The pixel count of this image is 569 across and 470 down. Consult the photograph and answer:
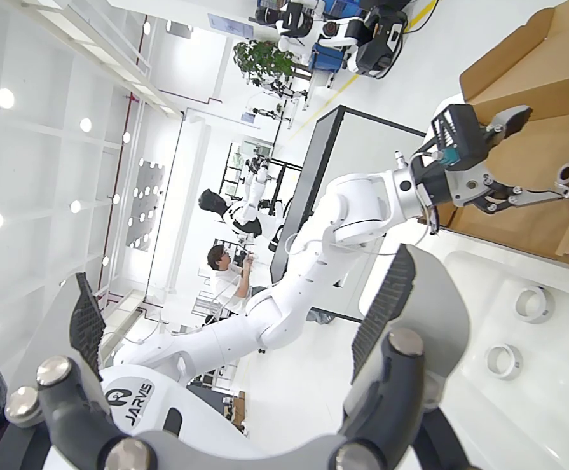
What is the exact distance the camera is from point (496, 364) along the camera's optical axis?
0.456m

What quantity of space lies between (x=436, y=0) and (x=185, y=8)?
2745 millimetres

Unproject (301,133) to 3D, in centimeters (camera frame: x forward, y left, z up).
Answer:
(536.8, -21.9, 168.8)

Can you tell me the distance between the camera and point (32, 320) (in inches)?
156.27

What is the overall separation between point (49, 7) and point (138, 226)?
397.4cm

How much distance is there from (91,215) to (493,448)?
606.6 cm

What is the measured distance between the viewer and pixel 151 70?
5762 mm

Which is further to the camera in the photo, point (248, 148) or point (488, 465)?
point (248, 148)

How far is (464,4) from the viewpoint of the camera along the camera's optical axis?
7.555ft

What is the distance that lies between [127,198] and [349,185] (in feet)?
21.054

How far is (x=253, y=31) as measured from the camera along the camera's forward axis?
4.016 meters

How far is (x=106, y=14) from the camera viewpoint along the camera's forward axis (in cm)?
406.4

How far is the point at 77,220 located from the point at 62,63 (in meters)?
2.327

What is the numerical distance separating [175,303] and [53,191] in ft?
10.747

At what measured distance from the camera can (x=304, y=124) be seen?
17.888 ft

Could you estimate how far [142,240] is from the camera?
6238 millimetres

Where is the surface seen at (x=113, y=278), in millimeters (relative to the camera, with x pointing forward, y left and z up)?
(6059, 3701, -937)

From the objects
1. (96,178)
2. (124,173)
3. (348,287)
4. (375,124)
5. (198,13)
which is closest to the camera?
(375,124)

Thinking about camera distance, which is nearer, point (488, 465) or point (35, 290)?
point (488, 465)

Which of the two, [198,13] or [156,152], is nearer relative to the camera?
[198,13]

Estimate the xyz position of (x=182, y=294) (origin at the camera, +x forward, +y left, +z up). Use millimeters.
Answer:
(6386, 2291, -1323)

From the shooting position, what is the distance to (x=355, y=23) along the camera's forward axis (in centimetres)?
350.1

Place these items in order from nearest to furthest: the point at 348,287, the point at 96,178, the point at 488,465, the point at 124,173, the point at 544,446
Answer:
the point at 544,446, the point at 488,465, the point at 348,287, the point at 96,178, the point at 124,173
